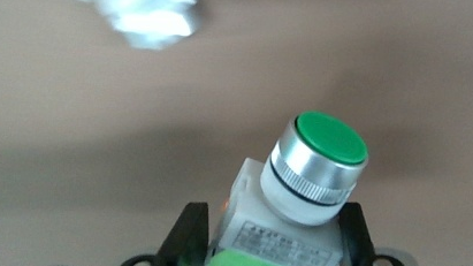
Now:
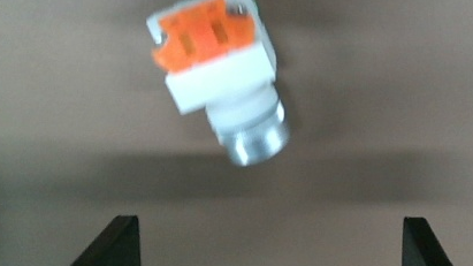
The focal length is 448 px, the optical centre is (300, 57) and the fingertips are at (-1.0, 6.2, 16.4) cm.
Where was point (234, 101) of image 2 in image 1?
out of view
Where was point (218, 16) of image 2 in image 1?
out of view
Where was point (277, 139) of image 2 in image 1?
[186, 26]
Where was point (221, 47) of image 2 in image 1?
out of view
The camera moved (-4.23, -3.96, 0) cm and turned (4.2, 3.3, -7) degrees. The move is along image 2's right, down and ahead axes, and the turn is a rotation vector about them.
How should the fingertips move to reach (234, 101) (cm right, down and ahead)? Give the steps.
Same point in image 1: out of view, so can't triangulate
Estimated depth ~ 16.1 cm
Right of the camera = (x - centre x) * depth / focal length = (234 - 300) * 16.1 / 448 = -2.4 cm
Down from the camera = (y - centre y) * depth / focal length = (101 - 57) * 16.1 / 448 = 1.6 cm
Offset = (right, down, depth) - fingertips = (-2.4, 1.6, 16.1) - (-1.0, 6.2, 16.4) = (-1.4, -4.6, -0.3) cm
Would the fingertips close on that exact spot? no
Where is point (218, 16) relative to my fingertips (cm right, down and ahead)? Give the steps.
Same point in image 1: out of view, so can't triangulate
Estimated depth ~ 15.2 cm
Right of the camera = (x - centre x) * depth / focal length = (218 - 300) * 15.2 / 448 = -2.8 cm
Down from the camera = (y - centre y) * depth / focal length = (16 - 57) * 15.2 / 448 = -1.4 cm
Offset = (right, down, depth) - fingertips = (-2.8, -1.4, 15.2) - (-1.0, 6.2, 16.4) = (-1.8, -7.6, -1.2) cm
Would the fingertips close on that exact spot? no
